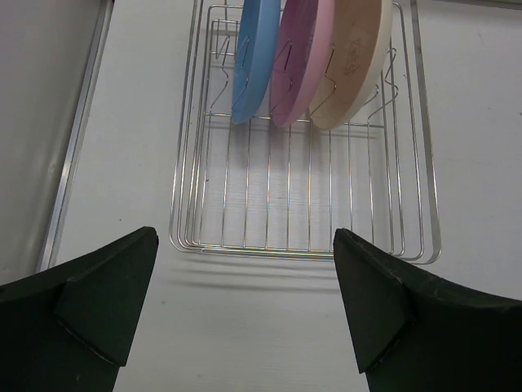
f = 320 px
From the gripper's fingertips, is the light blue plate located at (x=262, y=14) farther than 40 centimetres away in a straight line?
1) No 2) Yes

1

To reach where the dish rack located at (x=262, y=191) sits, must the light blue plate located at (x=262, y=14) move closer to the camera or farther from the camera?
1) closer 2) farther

2

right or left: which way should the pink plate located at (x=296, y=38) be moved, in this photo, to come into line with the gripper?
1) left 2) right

1

